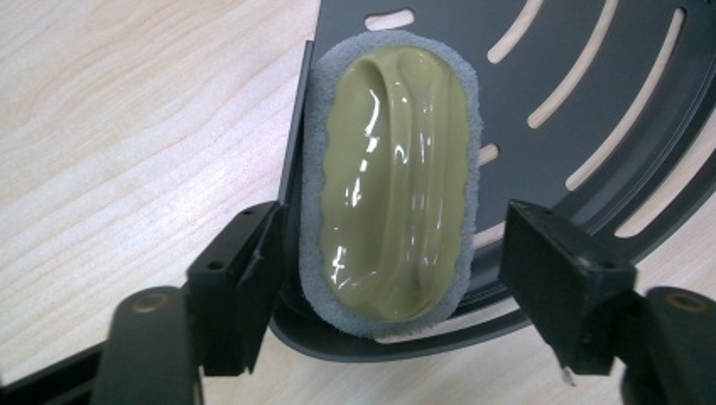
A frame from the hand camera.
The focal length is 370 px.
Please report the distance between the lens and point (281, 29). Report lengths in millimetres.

Somewhere near 174 millimetres.

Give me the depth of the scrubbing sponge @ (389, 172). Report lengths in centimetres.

Roughly 14.0 centimetres.

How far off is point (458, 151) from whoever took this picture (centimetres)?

I'd say 15.1 centimetres.

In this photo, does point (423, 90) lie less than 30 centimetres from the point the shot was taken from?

Yep

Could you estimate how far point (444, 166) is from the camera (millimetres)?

144 millimetres from the camera.

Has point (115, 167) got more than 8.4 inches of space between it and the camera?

Nope

